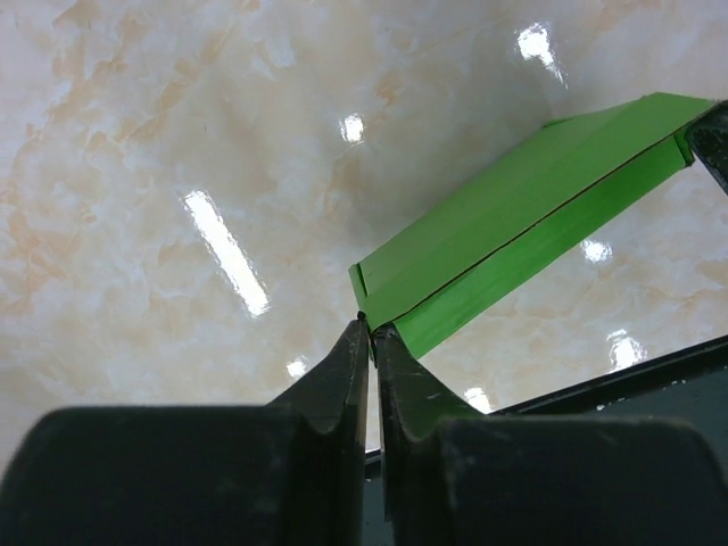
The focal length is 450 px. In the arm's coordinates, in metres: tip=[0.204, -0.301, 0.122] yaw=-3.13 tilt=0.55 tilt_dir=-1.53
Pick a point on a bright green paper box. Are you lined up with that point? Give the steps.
Bright green paper box: pixel (587, 165)
Where the gripper would land: (374, 300)
Error right in the picture ~ 0.072 m
Error up in the picture ~ 0.052 m
Picture right, in the arm's axes = (cos(yaw), sin(yaw)) = (cos(-3.13), sin(-3.13)) = (-1.000, -0.012)
Picture up, in the arm's axes = (-sin(yaw), cos(yaw)) = (0.012, -1.000)
Move = error right * picture right + error up * picture up = 0.072 * (-1.000, -0.012) + 0.052 * (0.012, -1.000) = (-0.071, -0.053) m
Goal = tip + move = (0.204, -0.301) + (-0.071, -0.053) = (0.133, -0.354) m
Length of the move = sqrt((-0.071)**2 + (-0.053)**2) = 0.089 m
Lined up (within 0.02 m)? 0.089 >= 0.02, so no
